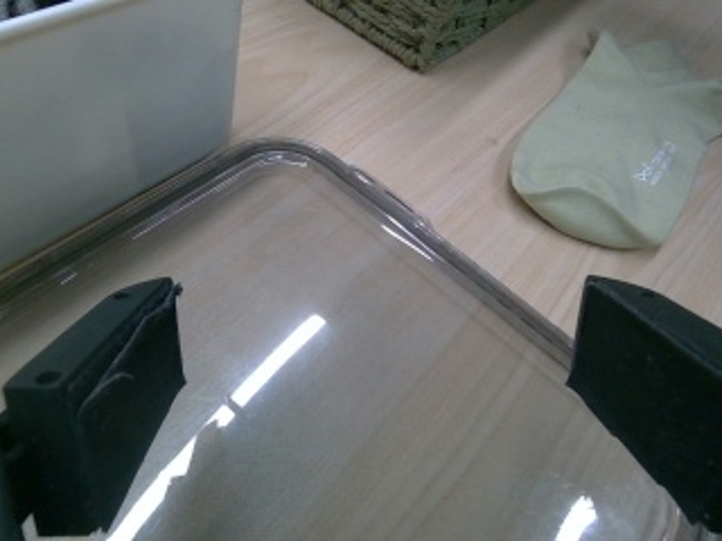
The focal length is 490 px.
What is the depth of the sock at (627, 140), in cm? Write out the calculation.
Physical size ≈ 7.9 cm
Endpoints: (557, 92), (693, 186)
Size in the image = √((693 - 557)² + (186 - 92)²) = 165 px
Distance = focal length · physical size / size in the image = 490 · 7.9 / 165 = 23.5 cm
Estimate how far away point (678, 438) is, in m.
0.069
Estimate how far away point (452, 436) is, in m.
0.146
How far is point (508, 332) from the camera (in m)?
0.170
